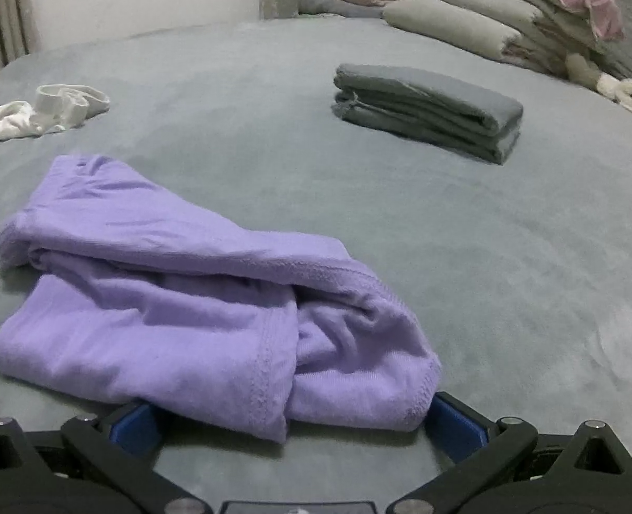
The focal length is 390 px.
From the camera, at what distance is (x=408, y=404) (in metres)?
0.12

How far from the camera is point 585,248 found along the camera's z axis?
241 millimetres

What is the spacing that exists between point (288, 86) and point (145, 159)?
0.850 ft

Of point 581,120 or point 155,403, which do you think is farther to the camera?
point 581,120

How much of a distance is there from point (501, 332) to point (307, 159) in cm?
19.8

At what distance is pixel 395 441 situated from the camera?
0.396ft

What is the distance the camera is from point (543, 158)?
14.74 inches

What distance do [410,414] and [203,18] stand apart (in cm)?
268.3

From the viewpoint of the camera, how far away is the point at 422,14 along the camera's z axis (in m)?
1.19

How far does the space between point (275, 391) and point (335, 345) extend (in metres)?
0.03

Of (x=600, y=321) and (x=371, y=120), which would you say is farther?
(x=371, y=120)

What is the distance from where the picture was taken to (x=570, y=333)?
0.571 ft

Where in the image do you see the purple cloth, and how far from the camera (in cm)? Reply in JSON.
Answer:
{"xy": [191, 306], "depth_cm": 13.1}

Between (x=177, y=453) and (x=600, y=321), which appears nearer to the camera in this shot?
(x=177, y=453)

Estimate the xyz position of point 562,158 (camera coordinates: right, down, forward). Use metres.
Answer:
(0.291, -0.125, 0.386)

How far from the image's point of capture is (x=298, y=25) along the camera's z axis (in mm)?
1106

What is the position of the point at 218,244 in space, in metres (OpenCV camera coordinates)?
(-0.035, -0.005, 0.138)

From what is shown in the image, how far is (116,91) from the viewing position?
0.49 metres
